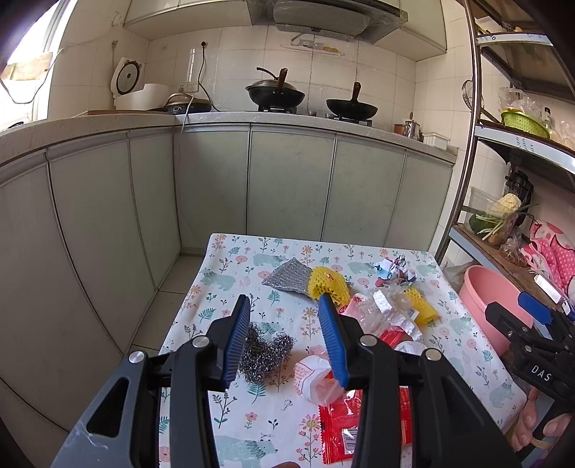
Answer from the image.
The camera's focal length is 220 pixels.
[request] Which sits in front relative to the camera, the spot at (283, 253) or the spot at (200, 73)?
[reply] spot at (283, 253)
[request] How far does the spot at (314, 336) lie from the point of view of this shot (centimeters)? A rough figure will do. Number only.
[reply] 28
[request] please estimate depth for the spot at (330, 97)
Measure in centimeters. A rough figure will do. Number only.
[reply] 131
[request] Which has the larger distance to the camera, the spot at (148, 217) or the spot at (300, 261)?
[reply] spot at (148, 217)
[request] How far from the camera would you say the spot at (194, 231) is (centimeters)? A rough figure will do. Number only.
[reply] 113
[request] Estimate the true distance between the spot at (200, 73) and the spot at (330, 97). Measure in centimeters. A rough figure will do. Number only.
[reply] 95
